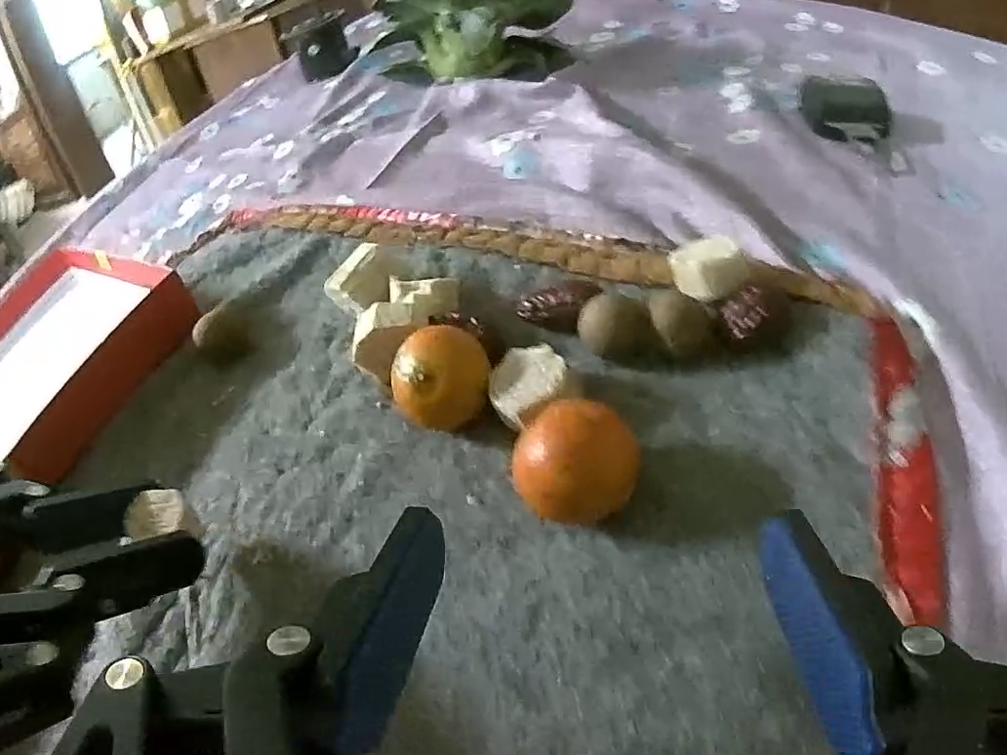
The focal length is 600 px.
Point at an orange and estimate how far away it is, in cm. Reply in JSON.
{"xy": [577, 456], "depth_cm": 15.3}
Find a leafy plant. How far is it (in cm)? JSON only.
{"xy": [463, 6], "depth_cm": 37.3}
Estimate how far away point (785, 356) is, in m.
0.199
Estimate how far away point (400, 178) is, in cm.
33.3
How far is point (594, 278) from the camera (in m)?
0.238
